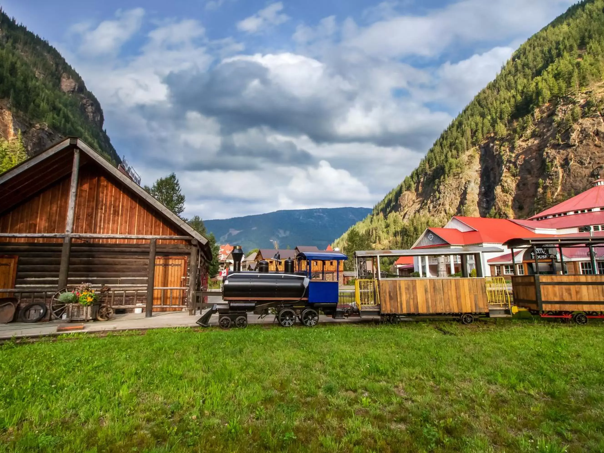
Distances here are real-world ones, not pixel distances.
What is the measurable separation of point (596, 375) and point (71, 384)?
10254mm

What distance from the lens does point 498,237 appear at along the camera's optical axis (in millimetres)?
52784

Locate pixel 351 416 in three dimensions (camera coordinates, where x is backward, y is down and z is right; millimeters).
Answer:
(-4732, 2889, 737)

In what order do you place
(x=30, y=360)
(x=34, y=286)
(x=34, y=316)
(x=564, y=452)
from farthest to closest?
(x=34, y=286) → (x=34, y=316) → (x=30, y=360) → (x=564, y=452)

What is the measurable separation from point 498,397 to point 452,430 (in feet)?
5.88

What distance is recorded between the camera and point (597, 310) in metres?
13.9

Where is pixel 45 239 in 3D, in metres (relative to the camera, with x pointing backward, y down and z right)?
(-15.80, 0.71, -13.58)

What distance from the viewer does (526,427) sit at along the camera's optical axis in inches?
179

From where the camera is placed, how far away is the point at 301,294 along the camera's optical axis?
1302 centimetres

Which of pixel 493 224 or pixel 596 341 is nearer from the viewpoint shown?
pixel 596 341

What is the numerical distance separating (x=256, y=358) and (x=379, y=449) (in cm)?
436

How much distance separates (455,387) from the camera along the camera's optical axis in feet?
19.5

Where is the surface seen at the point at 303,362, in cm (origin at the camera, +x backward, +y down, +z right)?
(-732, 322, 2)

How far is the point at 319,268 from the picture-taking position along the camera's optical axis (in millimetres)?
13642

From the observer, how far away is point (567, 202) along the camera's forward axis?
60.6 metres

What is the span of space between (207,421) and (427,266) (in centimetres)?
1975

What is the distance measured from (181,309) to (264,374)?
12366 mm

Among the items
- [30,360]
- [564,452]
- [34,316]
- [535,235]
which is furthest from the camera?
[535,235]

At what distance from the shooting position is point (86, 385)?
217 inches

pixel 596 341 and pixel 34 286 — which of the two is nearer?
pixel 596 341

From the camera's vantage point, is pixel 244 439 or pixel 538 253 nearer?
pixel 244 439

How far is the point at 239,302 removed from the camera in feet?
41.3

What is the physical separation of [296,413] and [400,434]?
59.3 inches
